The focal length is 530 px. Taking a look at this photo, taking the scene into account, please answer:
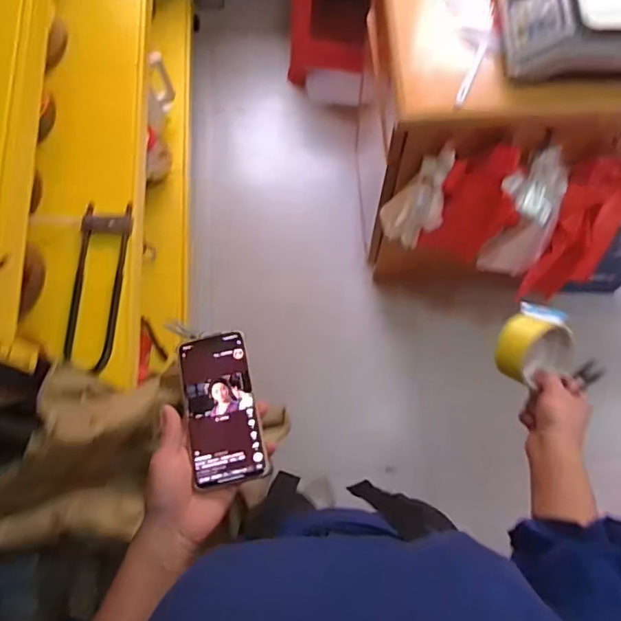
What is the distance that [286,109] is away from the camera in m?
1.983

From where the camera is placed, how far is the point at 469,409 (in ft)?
4.946

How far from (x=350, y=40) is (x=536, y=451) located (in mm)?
1590

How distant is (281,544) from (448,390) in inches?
46.66

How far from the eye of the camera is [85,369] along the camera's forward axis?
3.256 feet

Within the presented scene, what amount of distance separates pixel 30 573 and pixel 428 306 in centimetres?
117.6

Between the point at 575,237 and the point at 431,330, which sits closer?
the point at 575,237

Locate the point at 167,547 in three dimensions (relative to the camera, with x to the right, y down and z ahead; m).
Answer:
(-0.128, 0.212, 0.476)

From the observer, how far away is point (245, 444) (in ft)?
1.726

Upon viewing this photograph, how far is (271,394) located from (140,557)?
115.8cm

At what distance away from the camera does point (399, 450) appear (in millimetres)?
1529

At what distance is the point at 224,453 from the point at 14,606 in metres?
0.650

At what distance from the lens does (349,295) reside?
1818 mm

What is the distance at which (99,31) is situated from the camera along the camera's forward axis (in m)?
1.207

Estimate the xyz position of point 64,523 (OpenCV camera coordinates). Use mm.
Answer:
(-267, 230, 577)

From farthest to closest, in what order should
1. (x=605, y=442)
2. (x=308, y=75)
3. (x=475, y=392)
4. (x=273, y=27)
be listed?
1. (x=273, y=27)
2. (x=308, y=75)
3. (x=605, y=442)
4. (x=475, y=392)

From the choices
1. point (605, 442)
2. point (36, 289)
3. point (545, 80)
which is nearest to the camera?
point (545, 80)

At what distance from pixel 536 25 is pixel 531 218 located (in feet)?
1.144

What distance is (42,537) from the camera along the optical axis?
0.594 meters

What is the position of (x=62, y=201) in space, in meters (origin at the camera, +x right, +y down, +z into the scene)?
(-0.522, -0.229, 1.122)

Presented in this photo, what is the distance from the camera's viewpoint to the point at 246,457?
51.9 centimetres

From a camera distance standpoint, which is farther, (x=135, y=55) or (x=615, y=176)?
(x=135, y=55)

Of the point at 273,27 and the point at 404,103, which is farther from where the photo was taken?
the point at 273,27
